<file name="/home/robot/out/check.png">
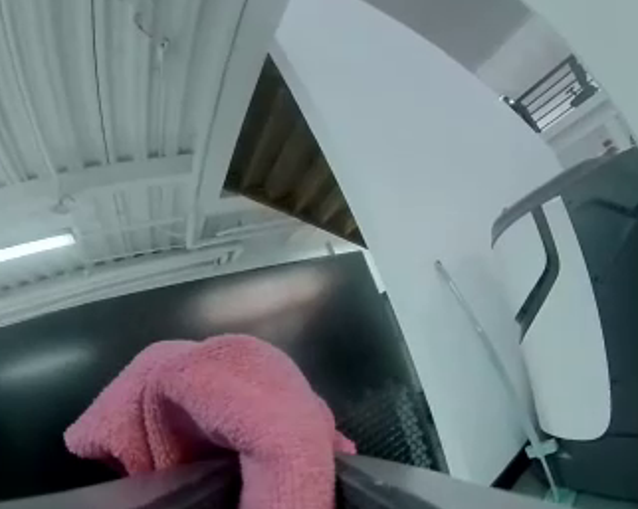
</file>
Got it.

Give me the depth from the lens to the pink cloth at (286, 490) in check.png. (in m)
around 0.06 m
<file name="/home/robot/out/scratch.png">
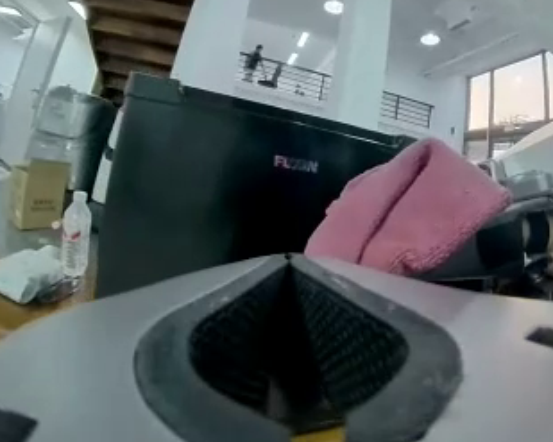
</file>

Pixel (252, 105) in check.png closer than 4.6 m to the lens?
yes
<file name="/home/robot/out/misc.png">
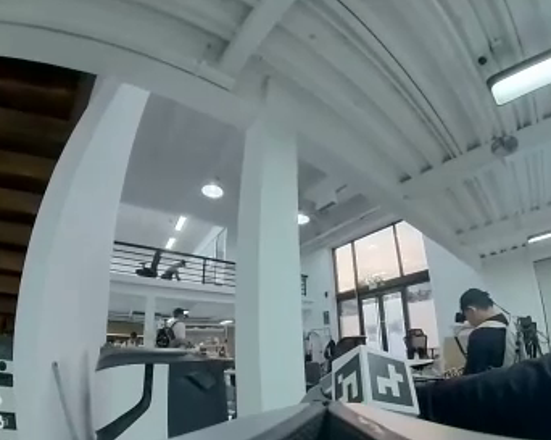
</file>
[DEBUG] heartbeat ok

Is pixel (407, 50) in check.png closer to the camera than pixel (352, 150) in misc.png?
no
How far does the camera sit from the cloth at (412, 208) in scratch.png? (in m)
around 0.10 m
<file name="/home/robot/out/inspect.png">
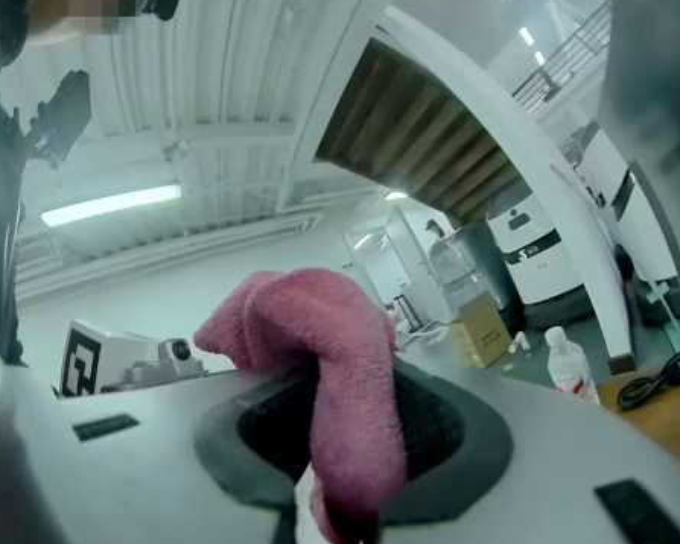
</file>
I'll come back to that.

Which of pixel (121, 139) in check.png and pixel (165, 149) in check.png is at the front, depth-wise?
pixel (121, 139) in check.png
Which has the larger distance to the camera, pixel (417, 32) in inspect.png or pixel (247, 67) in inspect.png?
pixel (247, 67) in inspect.png
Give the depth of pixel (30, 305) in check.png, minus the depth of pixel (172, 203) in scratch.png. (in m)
2.01 m
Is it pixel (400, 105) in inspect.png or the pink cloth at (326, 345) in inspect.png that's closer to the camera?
the pink cloth at (326, 345) in inspect.png
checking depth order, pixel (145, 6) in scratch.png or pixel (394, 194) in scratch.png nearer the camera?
pixel (394, 194) in scratch.png
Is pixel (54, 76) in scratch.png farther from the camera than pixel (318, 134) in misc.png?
yes
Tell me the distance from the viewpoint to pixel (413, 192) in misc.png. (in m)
around 2.23 m
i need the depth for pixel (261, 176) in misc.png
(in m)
around 1.20 m
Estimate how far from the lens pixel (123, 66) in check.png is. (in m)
around 1.39 m
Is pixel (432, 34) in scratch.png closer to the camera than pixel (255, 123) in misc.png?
no
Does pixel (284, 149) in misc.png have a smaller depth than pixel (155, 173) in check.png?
yes
